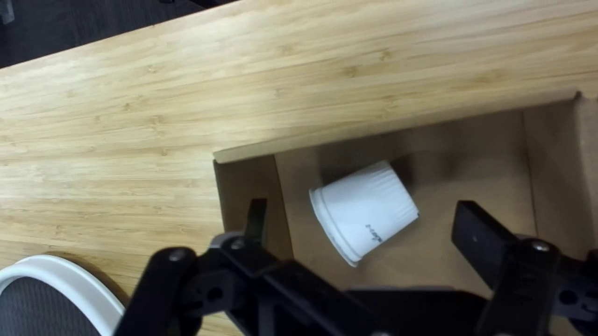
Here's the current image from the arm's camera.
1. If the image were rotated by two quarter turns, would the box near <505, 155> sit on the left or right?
left
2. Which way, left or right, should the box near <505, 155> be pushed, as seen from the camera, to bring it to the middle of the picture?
left
